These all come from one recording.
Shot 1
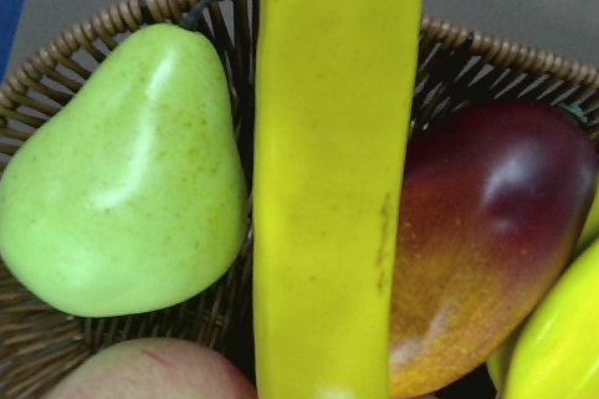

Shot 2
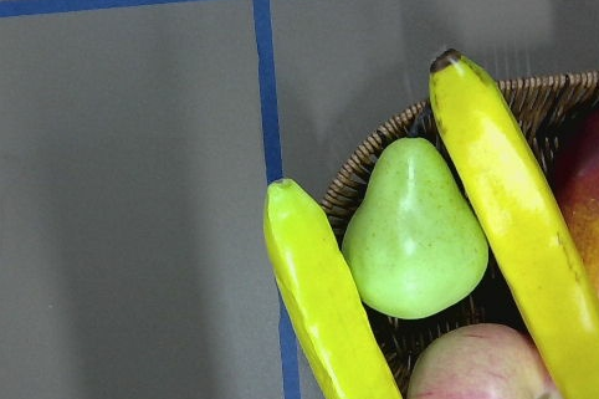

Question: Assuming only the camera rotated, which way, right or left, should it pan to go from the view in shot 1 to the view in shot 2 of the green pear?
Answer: left

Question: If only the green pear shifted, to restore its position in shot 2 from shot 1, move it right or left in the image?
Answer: right

